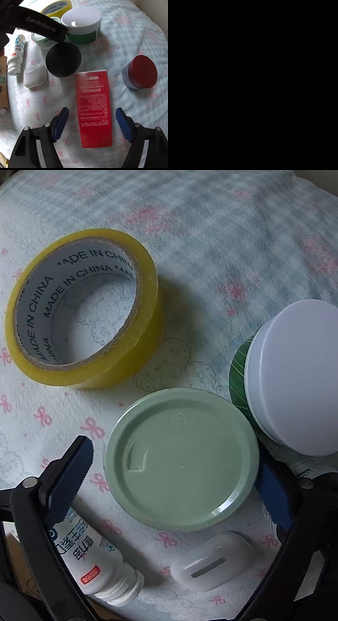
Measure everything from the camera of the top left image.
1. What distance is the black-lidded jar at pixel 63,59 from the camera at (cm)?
Its depth is about 9.9 cm.
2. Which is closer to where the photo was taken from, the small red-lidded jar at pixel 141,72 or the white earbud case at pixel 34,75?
That's the small red-lidded jar.
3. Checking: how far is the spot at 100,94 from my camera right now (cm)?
Roughly 9.2 cm from the viewpoint.
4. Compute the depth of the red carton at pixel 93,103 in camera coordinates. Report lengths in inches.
Maybe 3.6 in.
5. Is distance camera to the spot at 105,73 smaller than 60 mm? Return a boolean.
false
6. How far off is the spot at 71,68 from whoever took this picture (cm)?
10.0 cm.
